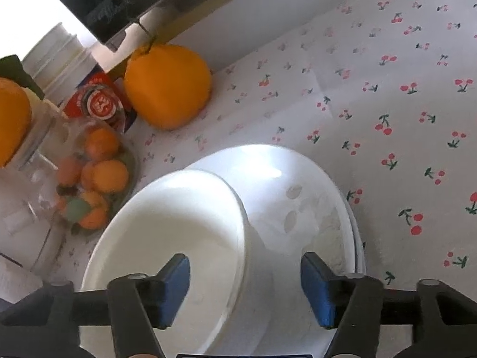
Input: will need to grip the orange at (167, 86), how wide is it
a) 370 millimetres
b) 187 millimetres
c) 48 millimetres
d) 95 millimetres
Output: d
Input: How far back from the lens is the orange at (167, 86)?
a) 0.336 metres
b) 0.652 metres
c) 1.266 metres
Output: a
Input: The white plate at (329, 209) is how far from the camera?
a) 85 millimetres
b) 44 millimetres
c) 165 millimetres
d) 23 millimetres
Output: c
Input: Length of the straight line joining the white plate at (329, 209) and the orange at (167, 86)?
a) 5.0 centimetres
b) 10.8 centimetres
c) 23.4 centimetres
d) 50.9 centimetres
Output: c
